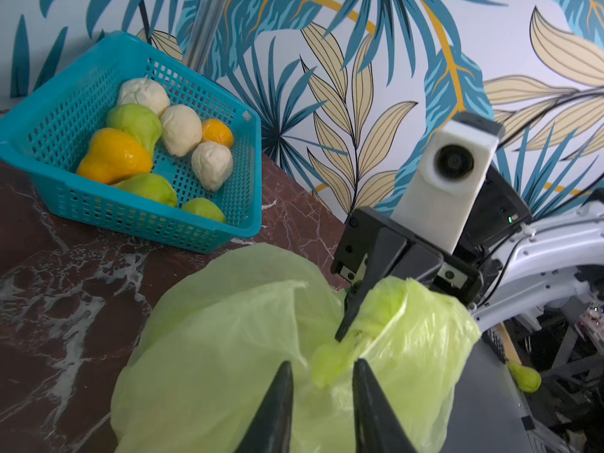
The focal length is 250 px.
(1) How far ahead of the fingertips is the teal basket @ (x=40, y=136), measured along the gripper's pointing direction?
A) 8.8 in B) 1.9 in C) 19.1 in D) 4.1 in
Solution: A) 8.8 in
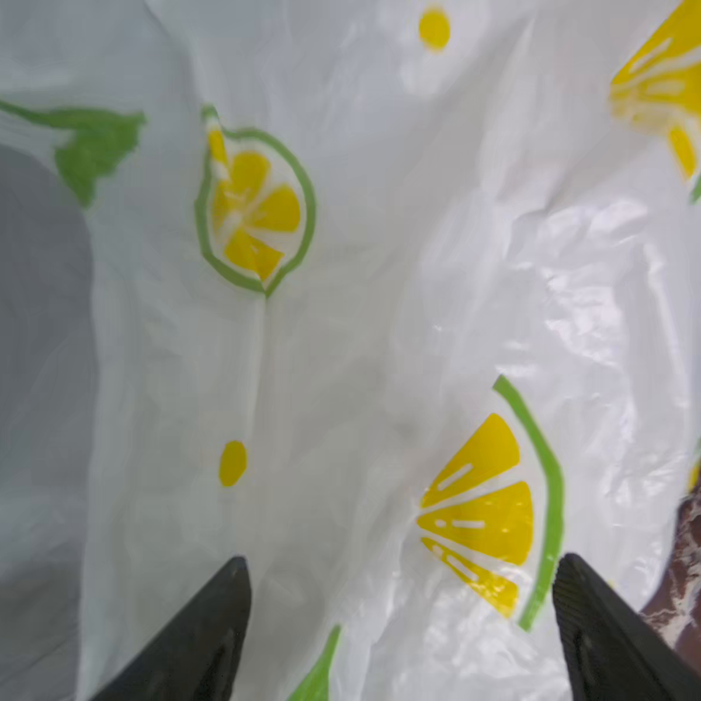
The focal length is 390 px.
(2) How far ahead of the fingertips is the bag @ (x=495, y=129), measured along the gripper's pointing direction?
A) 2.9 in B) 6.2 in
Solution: A) 2.9 in
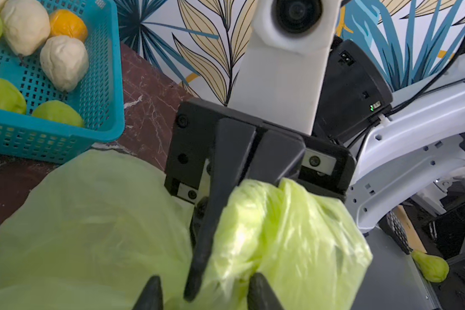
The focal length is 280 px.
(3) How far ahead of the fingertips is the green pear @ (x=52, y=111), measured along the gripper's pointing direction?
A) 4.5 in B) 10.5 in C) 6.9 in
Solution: B) 10.5 in
